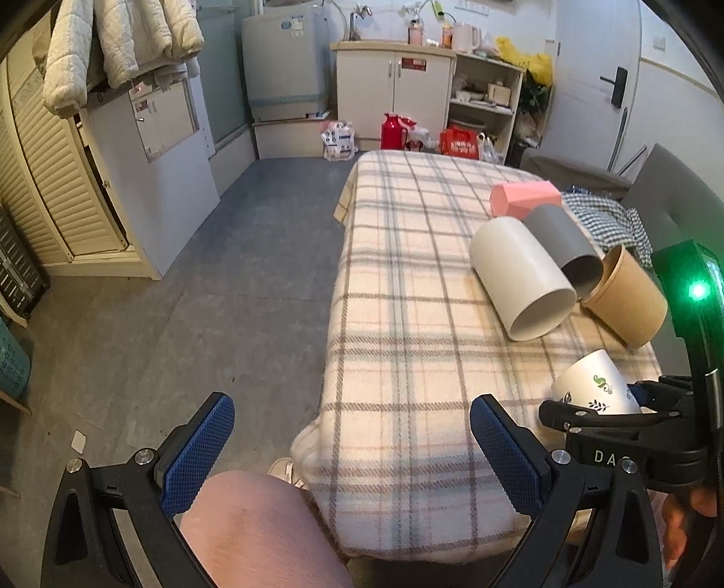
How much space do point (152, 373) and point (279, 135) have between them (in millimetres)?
1635

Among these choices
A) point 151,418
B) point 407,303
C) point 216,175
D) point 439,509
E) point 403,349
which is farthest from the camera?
point 216,175

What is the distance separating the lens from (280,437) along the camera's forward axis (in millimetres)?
638

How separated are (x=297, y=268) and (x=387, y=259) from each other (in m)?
0.79

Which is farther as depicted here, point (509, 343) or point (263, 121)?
point (263, 121)

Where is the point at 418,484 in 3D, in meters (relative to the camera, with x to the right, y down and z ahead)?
(0.038, 0.123, 0.155)

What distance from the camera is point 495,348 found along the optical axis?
22.8cm

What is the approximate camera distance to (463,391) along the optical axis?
201 mm

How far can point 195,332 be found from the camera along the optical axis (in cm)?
83.1

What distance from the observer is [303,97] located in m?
1.48

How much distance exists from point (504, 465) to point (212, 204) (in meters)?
1.60

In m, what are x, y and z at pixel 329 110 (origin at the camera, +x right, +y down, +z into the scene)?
(-0.206, -1.264, 1.678)

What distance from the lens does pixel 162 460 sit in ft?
0.19

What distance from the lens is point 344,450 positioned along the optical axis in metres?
0.17

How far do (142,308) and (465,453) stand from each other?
118.6 centimetres

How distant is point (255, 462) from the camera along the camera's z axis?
1.927 ft

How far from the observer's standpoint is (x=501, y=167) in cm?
50.2

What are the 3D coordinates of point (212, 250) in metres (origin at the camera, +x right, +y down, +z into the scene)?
(-0.641, -0.198, 1.116)

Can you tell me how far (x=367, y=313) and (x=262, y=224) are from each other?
1.13 metres

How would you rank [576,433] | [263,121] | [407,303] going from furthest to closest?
[263,121] > [407,303] > [576,433]

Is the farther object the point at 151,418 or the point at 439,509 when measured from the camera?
the point at 151,418

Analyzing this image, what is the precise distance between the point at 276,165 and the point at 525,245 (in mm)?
1818

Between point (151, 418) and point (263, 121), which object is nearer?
point (151, 418)
